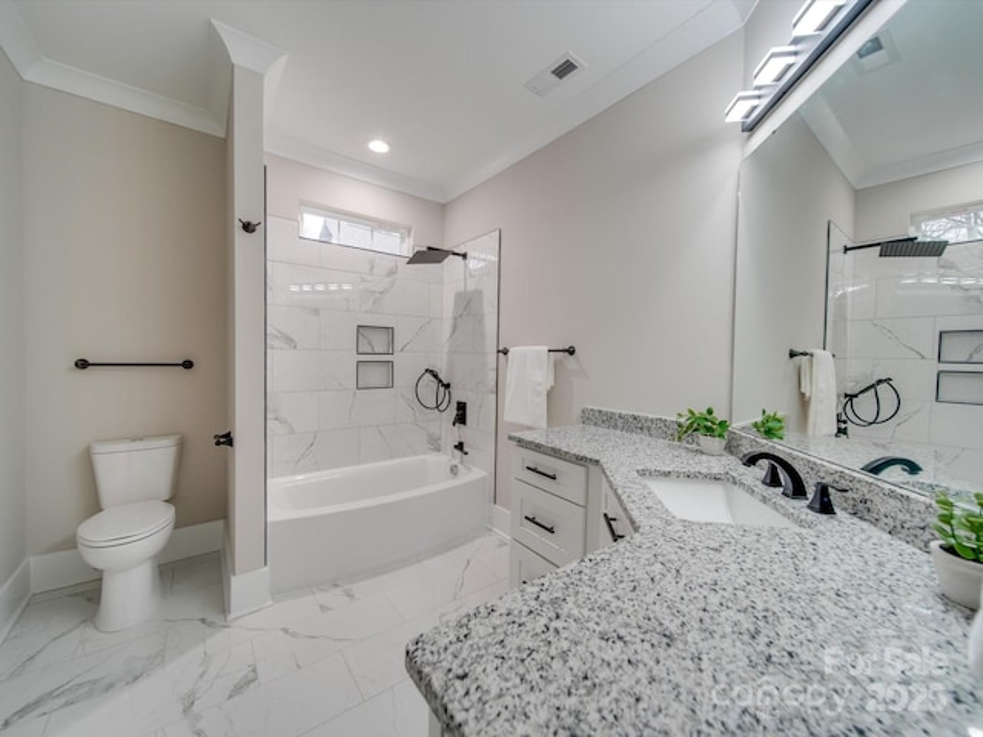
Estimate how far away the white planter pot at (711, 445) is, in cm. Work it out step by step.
Endpoints: (697, 441), (725, 447)
True size ≈ 11.3 cm
Size in pixels = √((725 - 697)² + (447 - 441)²) = 29 px
Focal length ≈ 370 px
Depth = focal length × true size / size in pixels = 370 × 11.3 / 29 = 144.2 cm
